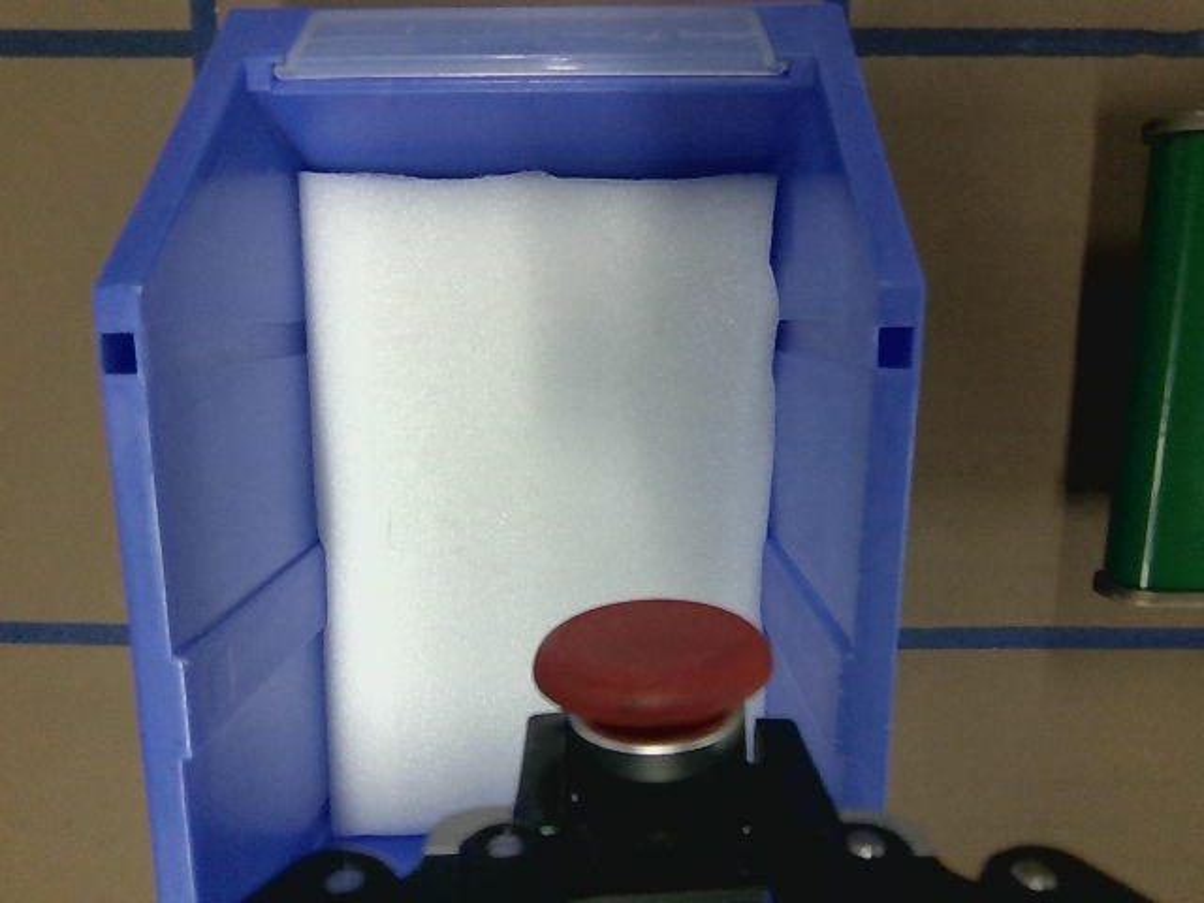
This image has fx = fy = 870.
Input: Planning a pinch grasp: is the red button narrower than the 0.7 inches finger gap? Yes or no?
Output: No
